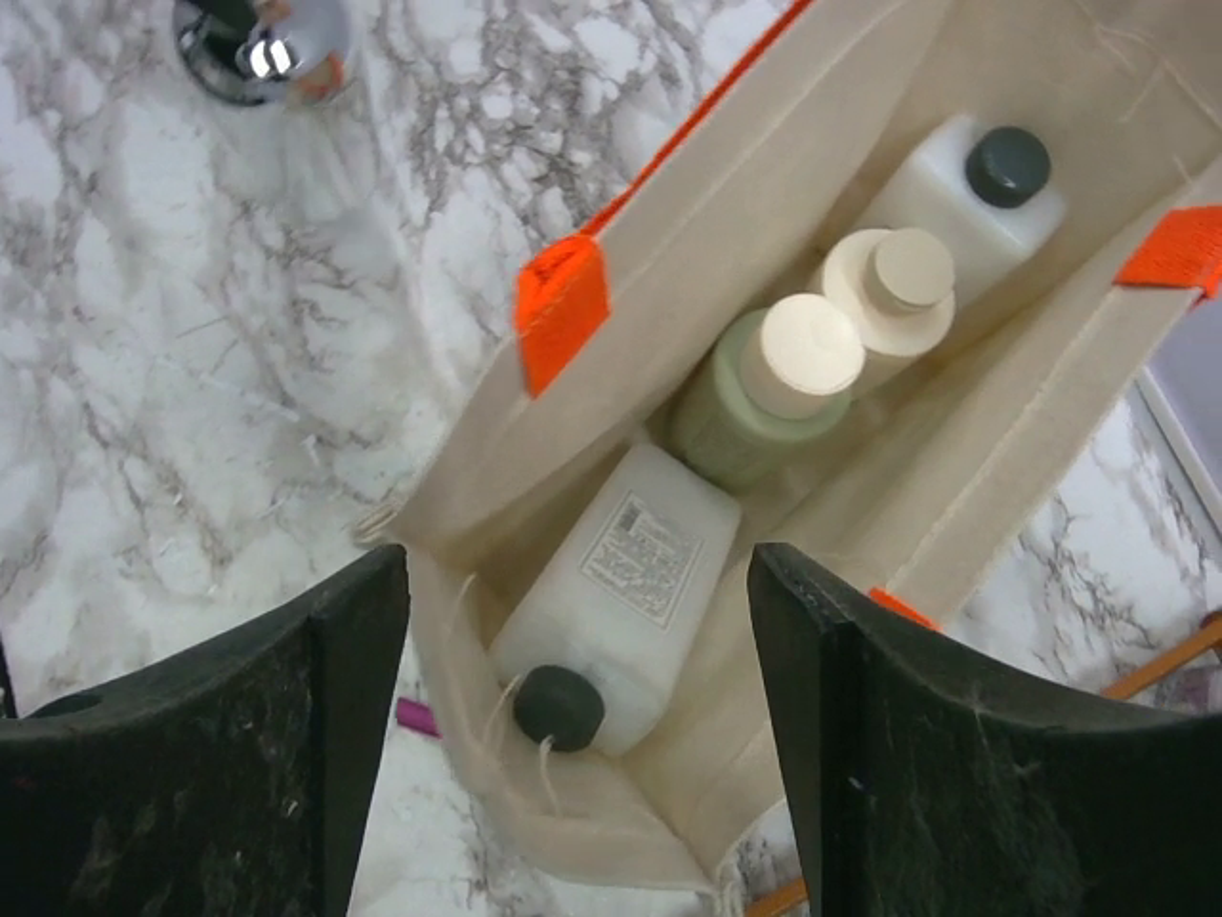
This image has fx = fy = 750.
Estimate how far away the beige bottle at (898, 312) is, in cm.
37.0
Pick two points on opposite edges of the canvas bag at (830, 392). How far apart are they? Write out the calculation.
Actual size ≈ 15.0 cm
Opposite edges: (615, 203), (1003, 544)
Apparent size = √((1003 - 615)² + (544 - 203)²) = 517 px
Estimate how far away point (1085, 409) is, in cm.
22.8
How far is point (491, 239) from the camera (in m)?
0.487
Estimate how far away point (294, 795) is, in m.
0.092
